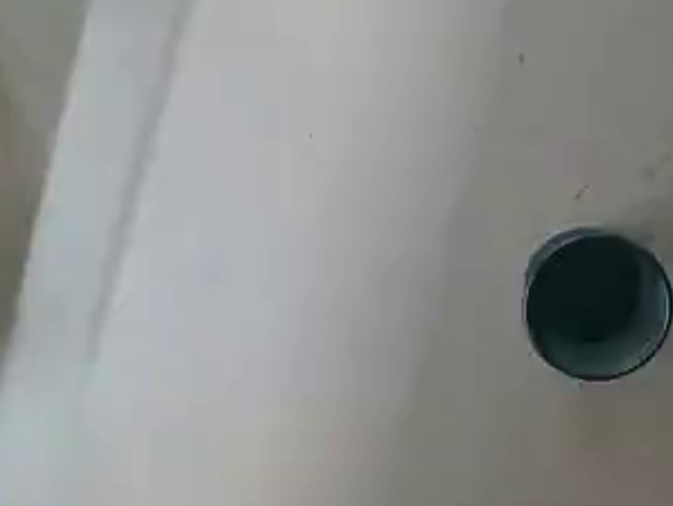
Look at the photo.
Prompt: Range to the spot at pixel <588, 461>? A rough figure will do.
Response: about 61 cm

Prompt: What distance is the pen holder from the camera at? A rough figure will do.
Response: about 58 cm

Prompt: For the log: distance between the spot at pixel <407, 132> and the spot at pixel <315, 186>? A rough figure will do.
Response: about 8 cm

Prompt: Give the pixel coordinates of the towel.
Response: no towel in view

